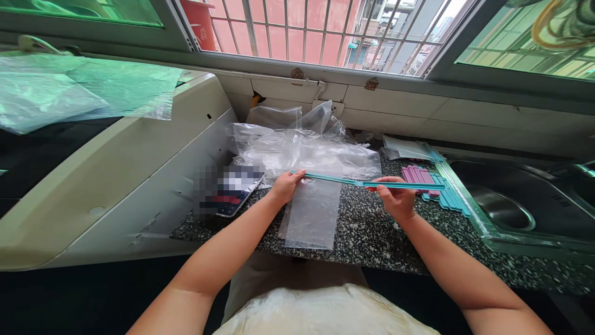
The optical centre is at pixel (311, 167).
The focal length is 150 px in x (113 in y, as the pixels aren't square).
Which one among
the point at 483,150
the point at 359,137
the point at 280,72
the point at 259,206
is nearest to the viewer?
the point at 259,206

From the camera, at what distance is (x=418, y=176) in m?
0.439

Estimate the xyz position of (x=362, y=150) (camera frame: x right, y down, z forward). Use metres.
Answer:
(0.151, -0.067, 0.431)

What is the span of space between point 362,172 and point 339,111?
32.9 cm

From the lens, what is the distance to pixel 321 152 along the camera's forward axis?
0.421 metres

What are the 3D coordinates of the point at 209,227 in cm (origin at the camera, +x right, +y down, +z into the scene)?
(-21.4, 16.7, 30.6)

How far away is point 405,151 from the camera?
0.509m

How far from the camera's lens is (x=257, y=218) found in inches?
10.76

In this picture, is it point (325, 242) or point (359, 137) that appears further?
point (359, 137)

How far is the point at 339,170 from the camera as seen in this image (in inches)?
13.80

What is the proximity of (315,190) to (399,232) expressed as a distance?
0.754 feet

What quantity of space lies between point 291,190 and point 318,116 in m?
0.407

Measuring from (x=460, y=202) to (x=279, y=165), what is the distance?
515mm

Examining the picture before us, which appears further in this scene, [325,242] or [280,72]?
[280,72]

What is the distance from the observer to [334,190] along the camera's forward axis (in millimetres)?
321

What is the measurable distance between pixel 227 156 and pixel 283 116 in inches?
10.78

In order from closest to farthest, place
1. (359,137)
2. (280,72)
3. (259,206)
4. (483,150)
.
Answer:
1. (259,206)
2. (280,72)
3. (359,137)
4. (483,150)

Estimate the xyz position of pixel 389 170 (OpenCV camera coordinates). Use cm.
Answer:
(25.3, 1.2, 47.4)

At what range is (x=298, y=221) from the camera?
0.975 ft

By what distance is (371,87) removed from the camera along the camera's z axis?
18.69 inches

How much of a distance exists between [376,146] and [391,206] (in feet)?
1.217

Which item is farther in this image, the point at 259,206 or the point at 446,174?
the point at 446,174

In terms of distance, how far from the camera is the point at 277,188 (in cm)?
29.4
